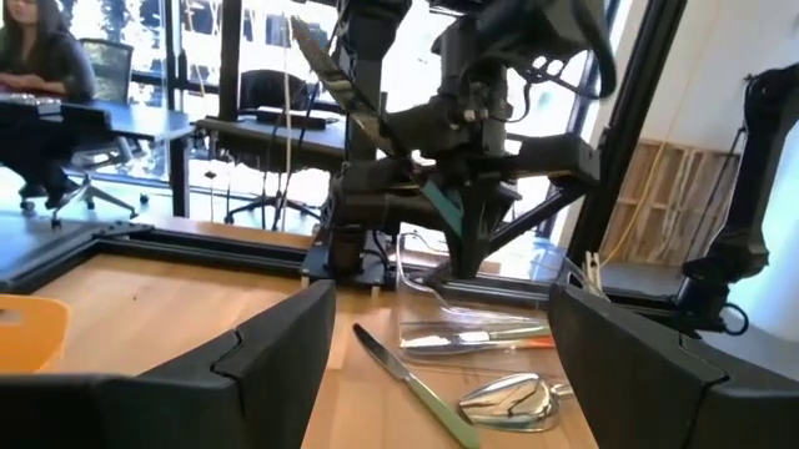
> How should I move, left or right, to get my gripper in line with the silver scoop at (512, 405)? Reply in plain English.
Relative to the end effector, the silver scoop at (512, 405) falls on the right.
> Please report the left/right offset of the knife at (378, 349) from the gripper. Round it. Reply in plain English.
The off-center distance of the knife at (378, 349) from the gripper centerline is 4 centimetres to the left.
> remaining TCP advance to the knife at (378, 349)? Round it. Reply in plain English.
Along where the gripper points, the separation between its tips and the knife at (378, 349) is 32 centimetres.
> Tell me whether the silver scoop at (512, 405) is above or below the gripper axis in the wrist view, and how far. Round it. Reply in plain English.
Seen from the wrist camera, the silver scoop at (512, 405) sits off the gripper axis vertically, at 27 centimetres down.
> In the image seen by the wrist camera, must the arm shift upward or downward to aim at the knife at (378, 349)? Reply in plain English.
Going by the hand-eye camera, the hand must shift toward the knife at (378, 349) down.
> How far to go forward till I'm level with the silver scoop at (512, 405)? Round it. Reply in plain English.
Measured along the approach axis, the fingertips are short of the silver scoop at (512, 405) by 24 centimetres.
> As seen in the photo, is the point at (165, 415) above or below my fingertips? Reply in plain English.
In the photo, the point at (165, 415) is below the fingertips.
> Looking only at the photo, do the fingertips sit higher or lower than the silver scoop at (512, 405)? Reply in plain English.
The fingertips are higher in the photo.
